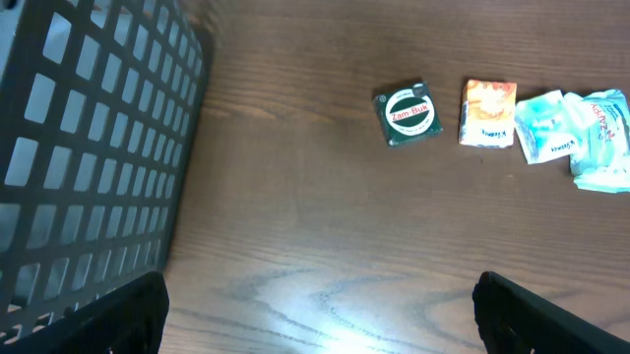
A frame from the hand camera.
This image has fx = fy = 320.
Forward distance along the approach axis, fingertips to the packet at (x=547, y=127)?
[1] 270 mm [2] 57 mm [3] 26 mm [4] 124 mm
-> 1
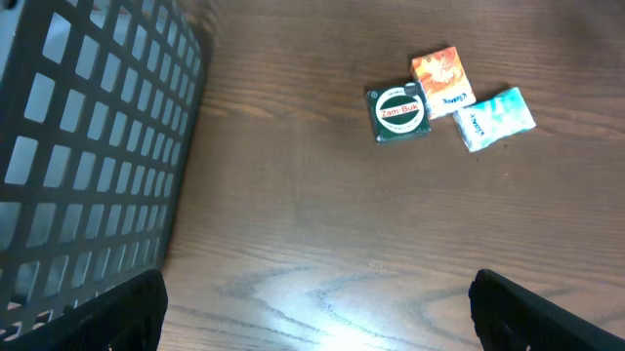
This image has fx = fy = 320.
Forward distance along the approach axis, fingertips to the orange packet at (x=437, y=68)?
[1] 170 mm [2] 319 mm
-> 2
